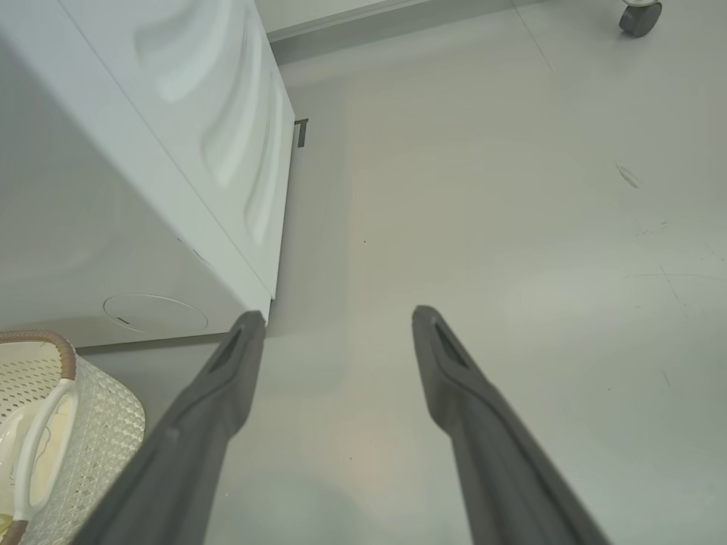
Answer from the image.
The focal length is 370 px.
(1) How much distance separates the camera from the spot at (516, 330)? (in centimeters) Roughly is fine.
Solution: approx. 41 cm
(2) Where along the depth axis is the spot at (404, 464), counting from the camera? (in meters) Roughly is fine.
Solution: approx. 0.36 m
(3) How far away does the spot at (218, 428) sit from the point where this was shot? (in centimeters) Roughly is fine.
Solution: approx. 8 cm
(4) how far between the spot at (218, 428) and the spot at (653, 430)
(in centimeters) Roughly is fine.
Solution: approx. 40 cm
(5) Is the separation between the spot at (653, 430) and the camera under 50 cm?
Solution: yep
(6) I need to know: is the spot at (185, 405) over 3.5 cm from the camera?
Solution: yep
